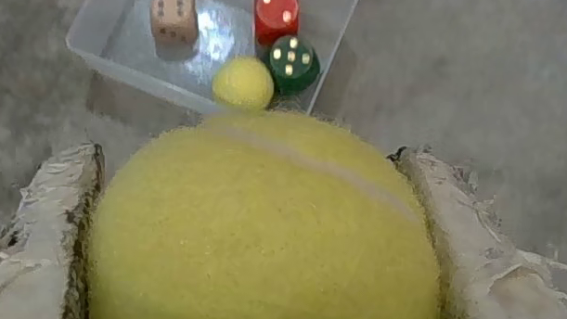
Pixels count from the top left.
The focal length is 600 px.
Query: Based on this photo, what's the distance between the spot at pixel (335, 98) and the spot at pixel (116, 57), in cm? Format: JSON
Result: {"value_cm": 26}
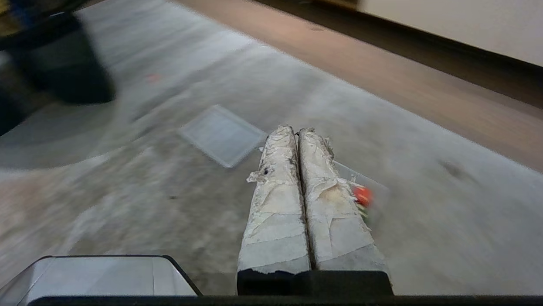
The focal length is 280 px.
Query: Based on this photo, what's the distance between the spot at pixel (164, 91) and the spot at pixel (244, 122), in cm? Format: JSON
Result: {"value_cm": 41}
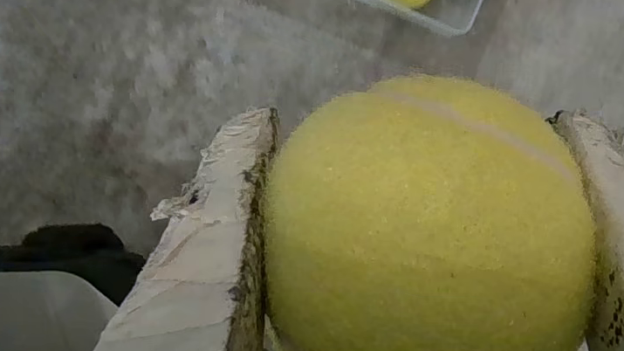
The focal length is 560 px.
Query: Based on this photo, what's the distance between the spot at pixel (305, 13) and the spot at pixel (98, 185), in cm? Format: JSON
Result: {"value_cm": 29}
